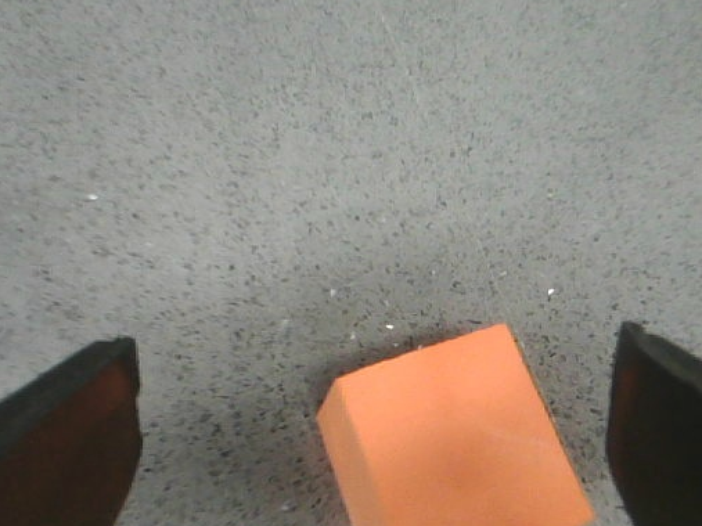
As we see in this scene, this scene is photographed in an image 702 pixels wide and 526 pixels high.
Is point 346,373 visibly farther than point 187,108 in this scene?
No

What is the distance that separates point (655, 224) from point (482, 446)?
0.578 feet

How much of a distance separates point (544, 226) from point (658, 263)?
55 mm

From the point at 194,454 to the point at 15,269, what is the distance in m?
0.100

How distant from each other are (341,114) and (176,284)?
0.113 meters

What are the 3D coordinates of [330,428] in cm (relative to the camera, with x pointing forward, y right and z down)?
(23.6, -0.7, 5.6)

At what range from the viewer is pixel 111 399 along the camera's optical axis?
0.304 ft

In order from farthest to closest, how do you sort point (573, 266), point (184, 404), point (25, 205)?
point (573, 266) > point (25, 205) > point (184, 404)

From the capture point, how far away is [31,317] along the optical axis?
0.261m

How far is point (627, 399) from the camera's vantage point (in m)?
0.095

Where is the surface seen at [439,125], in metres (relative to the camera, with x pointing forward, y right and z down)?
(0.329, 0.043, -0.068)

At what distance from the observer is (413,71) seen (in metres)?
0.341

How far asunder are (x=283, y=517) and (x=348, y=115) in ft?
0.587

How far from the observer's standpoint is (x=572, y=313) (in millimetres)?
296

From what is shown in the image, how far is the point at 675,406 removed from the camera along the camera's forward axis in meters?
0.084

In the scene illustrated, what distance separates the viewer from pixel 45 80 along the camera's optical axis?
12.04 inches

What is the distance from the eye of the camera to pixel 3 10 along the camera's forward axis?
0.318 metres

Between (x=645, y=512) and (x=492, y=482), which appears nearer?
(x=645, y=512)

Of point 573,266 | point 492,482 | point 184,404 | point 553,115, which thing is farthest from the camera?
point 553,115

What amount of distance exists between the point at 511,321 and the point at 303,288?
0.293 feet

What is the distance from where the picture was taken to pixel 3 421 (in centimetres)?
7.6

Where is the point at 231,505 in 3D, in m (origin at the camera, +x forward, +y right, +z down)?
(0.243, -0.041, 0.084)
